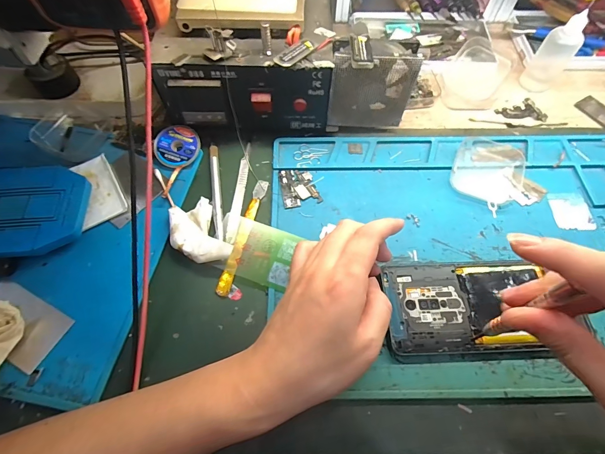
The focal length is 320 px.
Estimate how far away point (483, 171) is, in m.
0.32
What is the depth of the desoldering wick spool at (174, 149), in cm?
33.1
